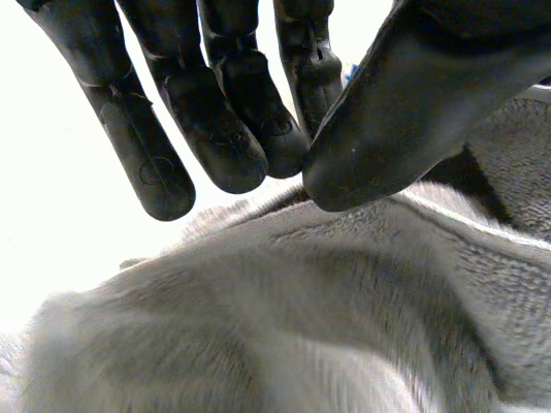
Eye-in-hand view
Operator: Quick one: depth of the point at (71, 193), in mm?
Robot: 666
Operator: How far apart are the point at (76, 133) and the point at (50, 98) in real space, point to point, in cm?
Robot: 6.4
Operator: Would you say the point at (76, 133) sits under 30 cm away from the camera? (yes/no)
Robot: No.
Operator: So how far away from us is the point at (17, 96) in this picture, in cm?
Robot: 59.5
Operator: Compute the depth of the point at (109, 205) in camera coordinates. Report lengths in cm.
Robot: 72.0
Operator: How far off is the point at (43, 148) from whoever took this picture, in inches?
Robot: 24.7
